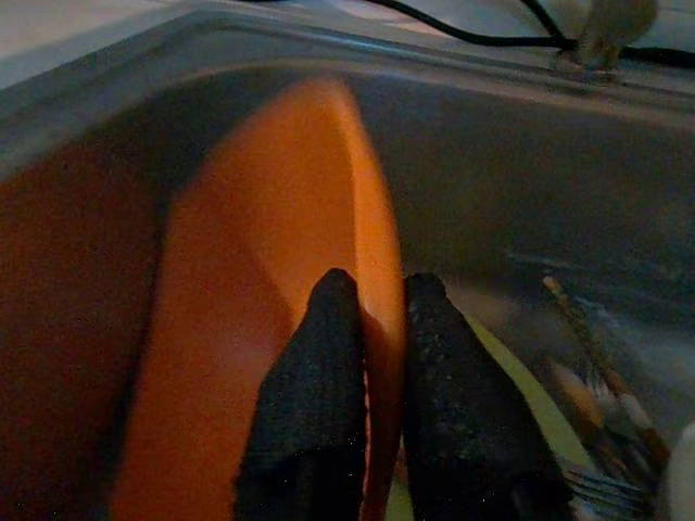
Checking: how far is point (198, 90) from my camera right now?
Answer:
210 mm
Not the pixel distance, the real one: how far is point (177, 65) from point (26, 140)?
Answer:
92 mm
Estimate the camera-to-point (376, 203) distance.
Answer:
96 mm
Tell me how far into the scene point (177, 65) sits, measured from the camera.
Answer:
212 mm
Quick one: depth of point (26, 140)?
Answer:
142 mm
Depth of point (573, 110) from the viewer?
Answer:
252 mm
